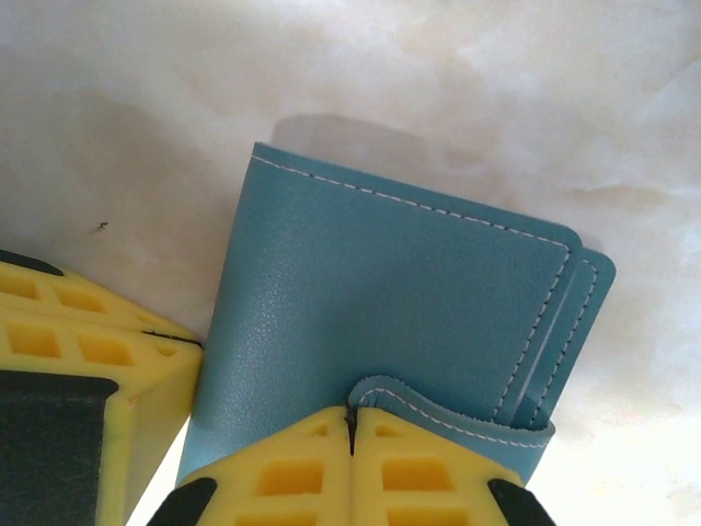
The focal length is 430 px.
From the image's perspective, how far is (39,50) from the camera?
93 mm

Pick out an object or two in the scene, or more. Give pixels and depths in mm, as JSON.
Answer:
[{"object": "card holder", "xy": [394, 296], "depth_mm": 90}]

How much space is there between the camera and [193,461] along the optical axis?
0.338 feet

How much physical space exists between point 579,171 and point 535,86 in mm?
21

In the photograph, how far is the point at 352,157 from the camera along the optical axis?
96 mm

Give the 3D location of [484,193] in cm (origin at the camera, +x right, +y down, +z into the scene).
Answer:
(3.0, -1.7, 9.7)

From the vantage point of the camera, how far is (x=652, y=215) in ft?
0.32

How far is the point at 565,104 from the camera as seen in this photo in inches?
3.62

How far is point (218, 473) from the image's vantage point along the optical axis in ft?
0.21

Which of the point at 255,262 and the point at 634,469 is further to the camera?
the point at 634,469

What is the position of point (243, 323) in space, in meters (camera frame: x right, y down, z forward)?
(-0.023, 0.012, 0.093)

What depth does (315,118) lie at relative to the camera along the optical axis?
95mm

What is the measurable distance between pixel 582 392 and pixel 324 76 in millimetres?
99

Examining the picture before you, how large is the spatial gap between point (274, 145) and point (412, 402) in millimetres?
64

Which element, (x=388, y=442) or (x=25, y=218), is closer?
(x=388, y=442)

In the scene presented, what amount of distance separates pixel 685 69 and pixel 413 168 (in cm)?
6.0

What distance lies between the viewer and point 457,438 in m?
0.09

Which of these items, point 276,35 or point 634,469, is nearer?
point 276,35
